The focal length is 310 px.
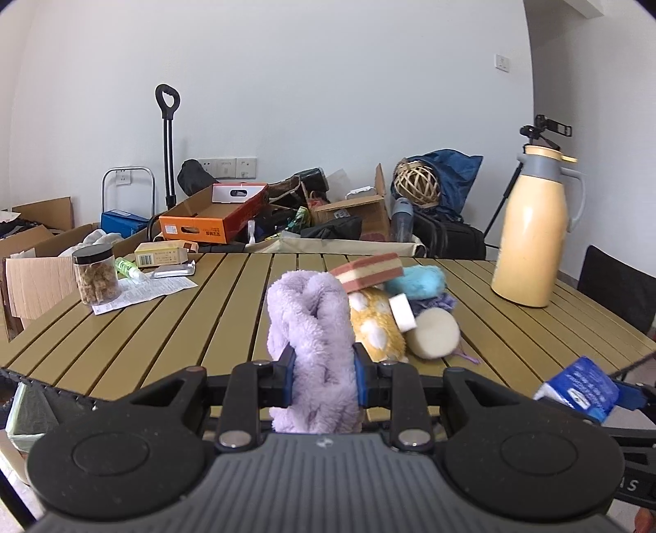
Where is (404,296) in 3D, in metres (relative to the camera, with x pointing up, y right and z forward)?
(-0.026, 0.092, 0.352)

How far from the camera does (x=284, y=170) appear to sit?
123.1 centimetres

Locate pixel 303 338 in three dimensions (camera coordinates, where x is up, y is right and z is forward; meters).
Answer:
(-0.028, -0.010, 0.131)

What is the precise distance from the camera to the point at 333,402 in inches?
4.49

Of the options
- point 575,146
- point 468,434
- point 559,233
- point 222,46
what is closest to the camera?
point 468,434

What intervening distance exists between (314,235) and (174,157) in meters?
0.827

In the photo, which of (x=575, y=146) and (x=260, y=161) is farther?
(x=575, y=146)

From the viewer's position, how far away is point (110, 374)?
11.12 inches

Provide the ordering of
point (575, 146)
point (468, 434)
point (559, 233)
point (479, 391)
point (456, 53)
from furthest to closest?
1. point (575, 146)
2. point (456, 53)
3. point (559, 233)
4. point (479, 391)
5. point (468, 434)

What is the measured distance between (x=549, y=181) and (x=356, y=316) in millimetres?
458

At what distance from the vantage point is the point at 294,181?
1.143 m

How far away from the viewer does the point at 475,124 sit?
1.214 m

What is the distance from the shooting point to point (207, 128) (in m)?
1.129

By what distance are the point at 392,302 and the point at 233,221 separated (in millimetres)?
586

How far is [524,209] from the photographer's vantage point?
1.586ft

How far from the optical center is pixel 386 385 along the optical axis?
3.83 inches

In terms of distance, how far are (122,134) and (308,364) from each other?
1.486m

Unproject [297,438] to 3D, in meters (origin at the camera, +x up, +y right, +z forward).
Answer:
(-0.036, -0.006, 0.060)

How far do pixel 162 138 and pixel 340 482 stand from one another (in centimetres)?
143.1

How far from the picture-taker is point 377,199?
84.4 centimetres

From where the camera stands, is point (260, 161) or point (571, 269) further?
point (571, 269)

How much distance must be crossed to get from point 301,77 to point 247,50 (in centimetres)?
27.8

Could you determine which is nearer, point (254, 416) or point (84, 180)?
point (254, 416)
